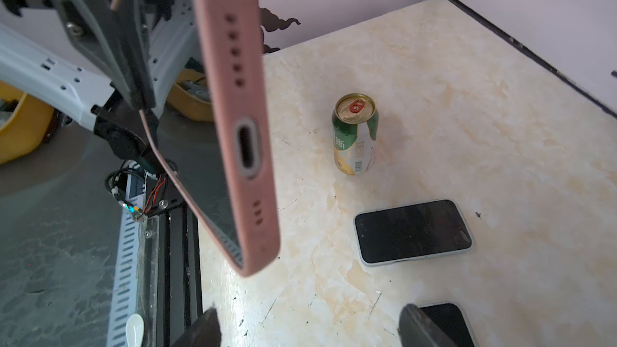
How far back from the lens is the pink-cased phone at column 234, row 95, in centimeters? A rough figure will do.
Approximately 4 centimeters.
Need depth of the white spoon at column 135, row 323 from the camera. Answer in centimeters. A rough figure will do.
Close to 32 centimeters.
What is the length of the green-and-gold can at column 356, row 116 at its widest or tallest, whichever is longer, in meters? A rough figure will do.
My estimate is 0.12 meters.
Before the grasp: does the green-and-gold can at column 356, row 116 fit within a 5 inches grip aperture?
yes
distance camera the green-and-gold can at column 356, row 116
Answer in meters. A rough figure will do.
Estimated at 0.32 meters.
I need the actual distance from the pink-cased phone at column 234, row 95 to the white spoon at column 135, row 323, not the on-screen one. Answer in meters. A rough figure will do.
I'd say 0.40 meters.
